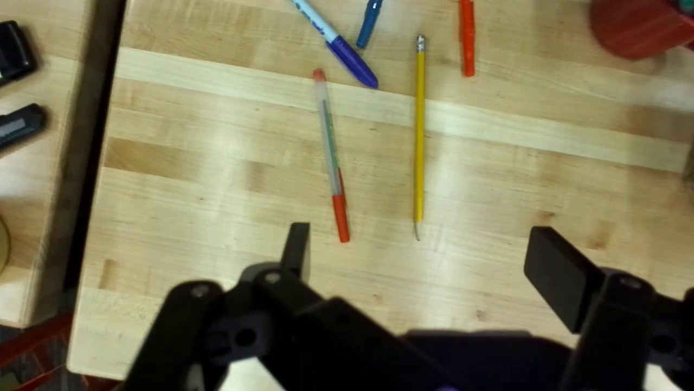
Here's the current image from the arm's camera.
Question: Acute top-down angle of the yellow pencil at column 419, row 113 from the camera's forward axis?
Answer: about 4 degrees

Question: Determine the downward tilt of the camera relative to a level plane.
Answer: about 88 degrees

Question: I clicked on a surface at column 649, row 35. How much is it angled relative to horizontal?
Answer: about 88 degrees

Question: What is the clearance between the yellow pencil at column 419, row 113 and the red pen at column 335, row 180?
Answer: about 5.8 cm

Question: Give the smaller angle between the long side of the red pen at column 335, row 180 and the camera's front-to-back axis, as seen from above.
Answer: about 6 degrees

